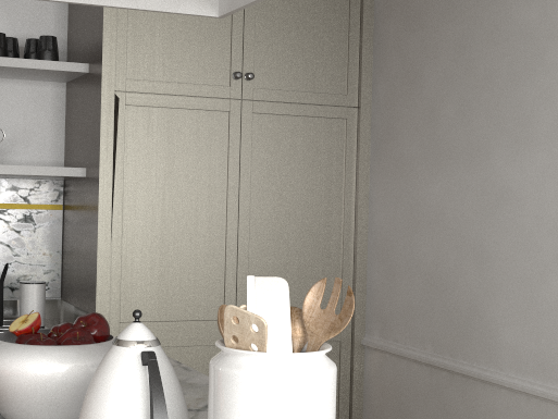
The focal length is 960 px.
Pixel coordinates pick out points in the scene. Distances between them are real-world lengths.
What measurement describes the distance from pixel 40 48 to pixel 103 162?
0.51 metres

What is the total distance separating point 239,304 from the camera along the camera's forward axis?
3486 mm

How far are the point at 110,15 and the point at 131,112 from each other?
1.10ft

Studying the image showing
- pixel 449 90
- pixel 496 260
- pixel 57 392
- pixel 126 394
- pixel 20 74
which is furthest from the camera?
pixel 20 74

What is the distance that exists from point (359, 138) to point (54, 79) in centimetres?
118

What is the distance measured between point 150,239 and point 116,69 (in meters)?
0.60

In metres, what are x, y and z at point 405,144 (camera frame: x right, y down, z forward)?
(0.45, -0.23, 3.47)

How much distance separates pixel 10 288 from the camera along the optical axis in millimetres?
3619

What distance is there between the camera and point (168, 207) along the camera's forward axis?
3370 mm

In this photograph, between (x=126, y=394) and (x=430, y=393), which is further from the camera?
(x=430, y=393)

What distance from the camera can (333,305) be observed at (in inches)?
53.6

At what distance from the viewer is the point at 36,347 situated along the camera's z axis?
1.56 m

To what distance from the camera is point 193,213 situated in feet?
11.2

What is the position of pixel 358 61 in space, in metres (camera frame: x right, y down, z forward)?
(0.30, -0.56, 3.68)

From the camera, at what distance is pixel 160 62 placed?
3348 millimetres

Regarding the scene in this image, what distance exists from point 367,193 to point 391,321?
19.5 inches

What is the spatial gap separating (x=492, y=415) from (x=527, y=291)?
1.37ft

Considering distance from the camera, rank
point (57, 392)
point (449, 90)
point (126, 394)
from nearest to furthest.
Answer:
point (126, 394)
point (57, 392)
point (449, 90)

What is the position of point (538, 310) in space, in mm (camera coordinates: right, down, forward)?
(742, 290, 2826)

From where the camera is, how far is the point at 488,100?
10.0ft

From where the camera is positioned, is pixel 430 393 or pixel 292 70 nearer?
pixel 430 393

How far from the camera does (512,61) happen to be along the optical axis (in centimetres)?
295

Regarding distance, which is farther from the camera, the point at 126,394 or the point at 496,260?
the point at 496,260
